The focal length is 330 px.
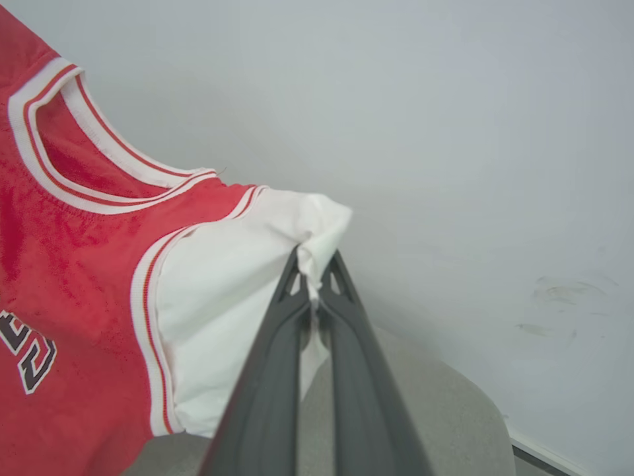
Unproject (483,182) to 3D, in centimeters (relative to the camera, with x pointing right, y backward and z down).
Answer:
(22.5, -43.4, -7.6)

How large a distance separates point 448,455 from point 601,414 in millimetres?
481

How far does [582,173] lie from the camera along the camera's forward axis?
1.276 ft

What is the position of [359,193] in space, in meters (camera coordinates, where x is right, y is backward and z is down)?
(0.066, -0.504, -0.070)

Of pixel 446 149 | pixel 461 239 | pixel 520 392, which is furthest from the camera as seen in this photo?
pixel 520 392

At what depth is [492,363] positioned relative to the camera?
0.64 metres

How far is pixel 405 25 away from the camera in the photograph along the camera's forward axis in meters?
0.36

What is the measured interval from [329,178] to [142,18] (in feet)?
1.17

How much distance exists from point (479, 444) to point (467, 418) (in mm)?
32

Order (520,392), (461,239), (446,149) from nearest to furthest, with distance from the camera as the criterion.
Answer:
1. (446,149)
2. (461,239)
3. (520,392)

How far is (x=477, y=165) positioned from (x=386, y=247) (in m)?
0.19

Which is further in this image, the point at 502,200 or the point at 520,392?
the point at 520,392

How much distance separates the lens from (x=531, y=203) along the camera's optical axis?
1.413 feet

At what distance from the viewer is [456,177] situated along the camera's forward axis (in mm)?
442

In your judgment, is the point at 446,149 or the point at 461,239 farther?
the point at 461,239

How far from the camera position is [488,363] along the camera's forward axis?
63.8cm

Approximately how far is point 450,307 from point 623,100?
15.00 inches

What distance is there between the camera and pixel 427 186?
46.3 centimetres

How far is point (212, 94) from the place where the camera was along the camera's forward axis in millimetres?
482

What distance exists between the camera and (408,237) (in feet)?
1.72

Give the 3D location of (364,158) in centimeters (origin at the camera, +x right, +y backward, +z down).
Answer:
(6.9, -46.8, -11.5)

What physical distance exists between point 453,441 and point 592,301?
0.31m

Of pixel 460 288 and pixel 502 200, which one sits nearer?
pixel 502 200
